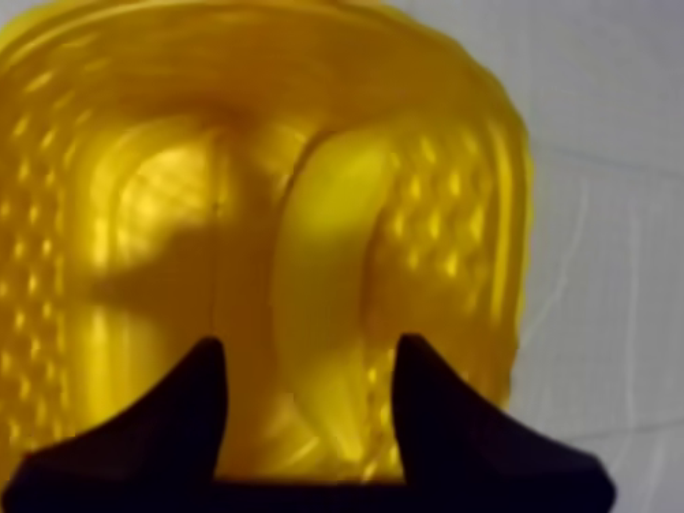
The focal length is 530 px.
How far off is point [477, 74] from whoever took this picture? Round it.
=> 26 cm from the camera.
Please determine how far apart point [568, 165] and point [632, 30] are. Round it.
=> Somewhere around 11 cm.
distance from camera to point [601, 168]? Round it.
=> About 29 cm.
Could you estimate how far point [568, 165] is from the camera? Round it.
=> Point [568, 165] sits about 28 cm away.
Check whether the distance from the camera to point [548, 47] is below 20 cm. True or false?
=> false
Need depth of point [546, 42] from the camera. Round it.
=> The depth is 27 cm.
